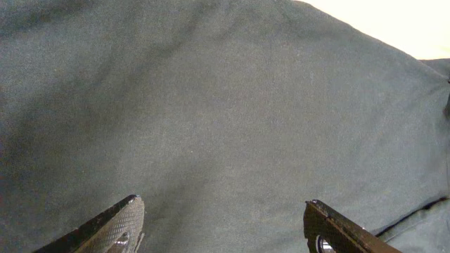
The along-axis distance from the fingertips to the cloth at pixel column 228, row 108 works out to 12.0cm.
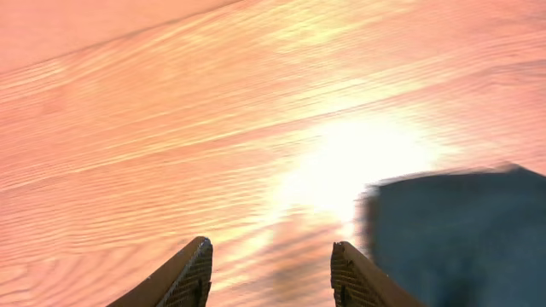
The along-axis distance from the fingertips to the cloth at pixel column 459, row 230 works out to 9.6cm.
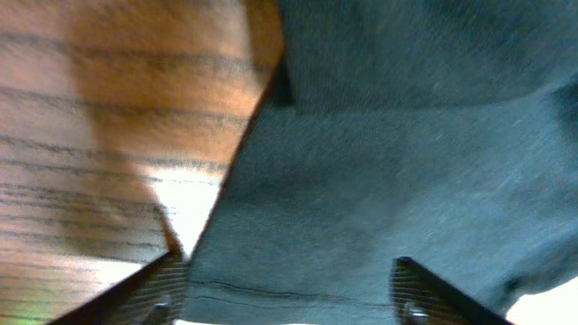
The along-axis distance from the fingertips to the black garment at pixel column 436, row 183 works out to 1.6cm.
